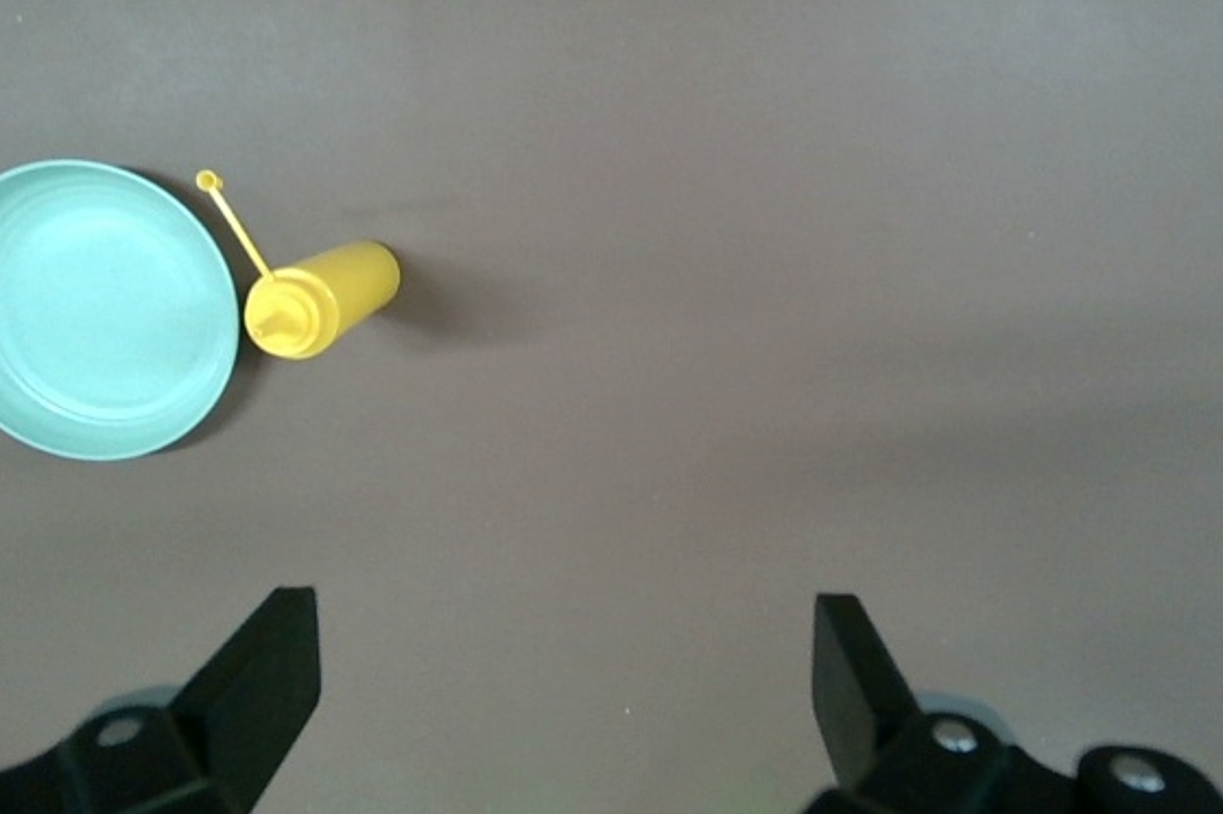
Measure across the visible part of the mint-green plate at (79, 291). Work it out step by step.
Physical span ≈ 19.6 cm
Edge pixels: (81, 162), (81, 457)
Apparent span = 457 - 162 = 295 px
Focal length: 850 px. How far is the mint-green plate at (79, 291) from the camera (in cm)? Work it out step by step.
Depth = focal length × physical span / apparent span = 850 × 19.6 / 295 = 56.5 cm
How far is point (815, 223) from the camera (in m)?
0.57
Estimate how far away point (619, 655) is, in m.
0.62
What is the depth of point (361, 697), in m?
0.62
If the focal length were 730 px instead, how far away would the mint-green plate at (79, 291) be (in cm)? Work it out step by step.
Depth = focal length × physical span / apparent span = 730 × 19.6 / 295 = 48.5 cm
